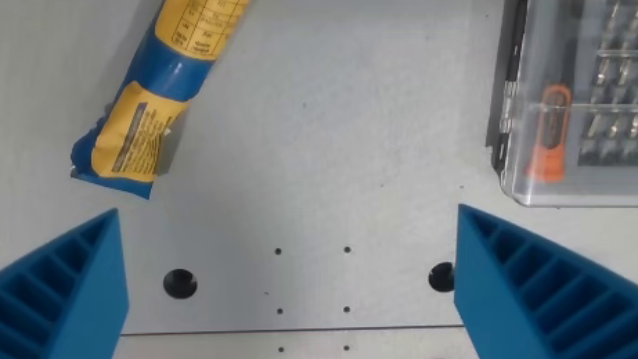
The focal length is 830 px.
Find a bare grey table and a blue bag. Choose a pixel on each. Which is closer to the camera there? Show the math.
Bare grey table: pixel (375, 140), depth ≈ 41.5 cm
Blue bag: pixel (188, 31), depth ≈ 35.2 cm
Depths: 35.2 < 41.5
Closer: blue bag
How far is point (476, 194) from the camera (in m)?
0.43
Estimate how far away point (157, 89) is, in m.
0.36
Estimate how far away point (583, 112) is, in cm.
39.1
